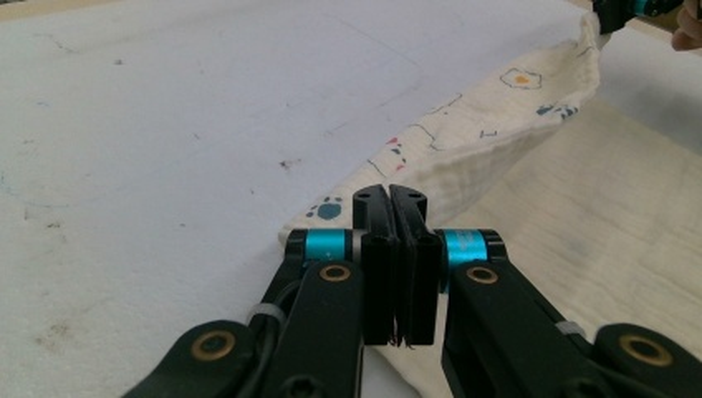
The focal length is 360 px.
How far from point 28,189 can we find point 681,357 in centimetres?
24.7

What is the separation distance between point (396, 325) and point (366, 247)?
0.073 ft

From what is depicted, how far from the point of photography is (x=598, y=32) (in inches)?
10.48

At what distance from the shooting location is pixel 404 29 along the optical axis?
35.5cm

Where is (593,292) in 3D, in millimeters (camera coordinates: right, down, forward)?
(126, 49, 185)

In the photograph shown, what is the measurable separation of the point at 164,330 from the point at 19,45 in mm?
253

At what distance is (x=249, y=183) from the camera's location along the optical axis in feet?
0.658

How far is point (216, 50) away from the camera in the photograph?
28.4cm

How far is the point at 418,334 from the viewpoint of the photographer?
0.272 ft

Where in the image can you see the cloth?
(497, 125)

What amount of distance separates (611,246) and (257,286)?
20.0 centimetres

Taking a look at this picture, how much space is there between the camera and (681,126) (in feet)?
1.003

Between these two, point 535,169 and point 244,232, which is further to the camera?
point 535,169

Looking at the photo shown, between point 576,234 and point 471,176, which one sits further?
point 576,234

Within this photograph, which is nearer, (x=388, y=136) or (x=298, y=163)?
(x=298, y=163)

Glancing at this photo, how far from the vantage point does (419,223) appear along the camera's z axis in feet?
0.292

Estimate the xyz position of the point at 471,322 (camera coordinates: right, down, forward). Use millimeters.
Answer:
(21, 22, 64)

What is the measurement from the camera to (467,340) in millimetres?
69
